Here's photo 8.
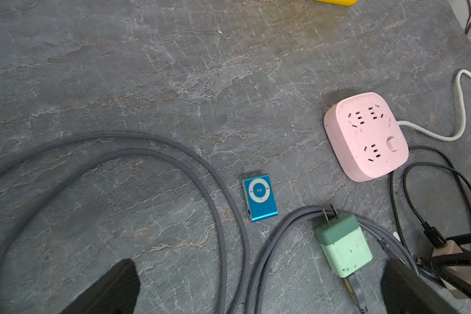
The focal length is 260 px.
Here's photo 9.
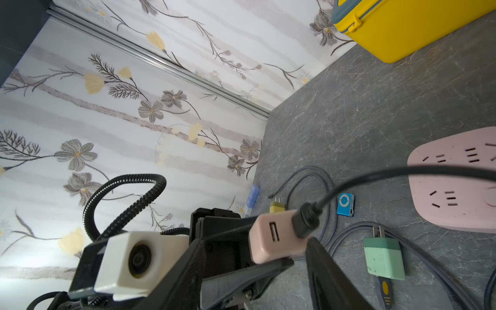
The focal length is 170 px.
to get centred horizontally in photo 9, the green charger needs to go left.
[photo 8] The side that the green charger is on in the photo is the right.
